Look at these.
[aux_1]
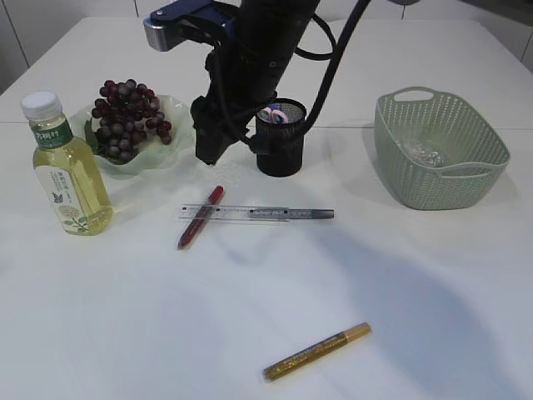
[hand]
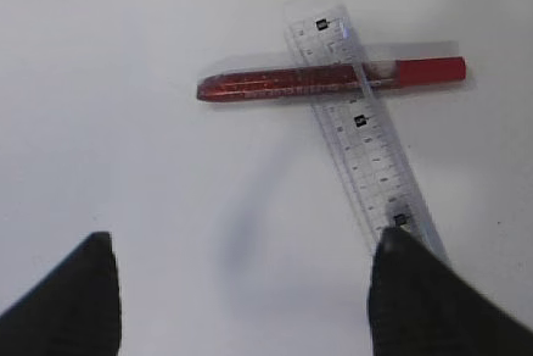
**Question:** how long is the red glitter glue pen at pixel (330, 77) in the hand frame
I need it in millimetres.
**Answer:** about 130 millimetres

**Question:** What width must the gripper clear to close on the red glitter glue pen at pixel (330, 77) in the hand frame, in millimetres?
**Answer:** about 14 millimetres

